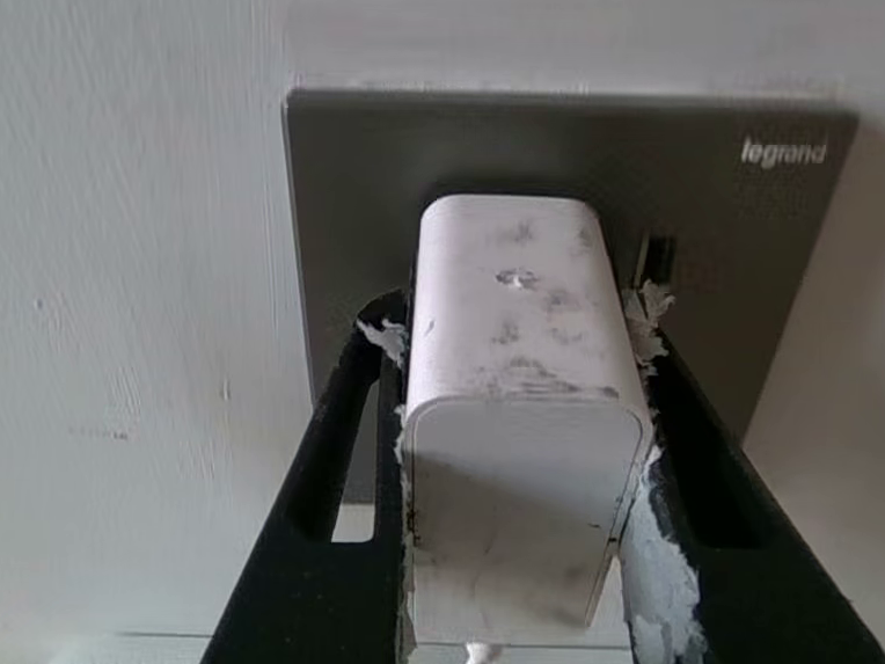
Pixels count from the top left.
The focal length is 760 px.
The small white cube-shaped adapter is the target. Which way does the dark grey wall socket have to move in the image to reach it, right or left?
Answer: left
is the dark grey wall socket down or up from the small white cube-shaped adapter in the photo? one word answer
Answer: up
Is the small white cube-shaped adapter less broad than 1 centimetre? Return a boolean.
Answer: false
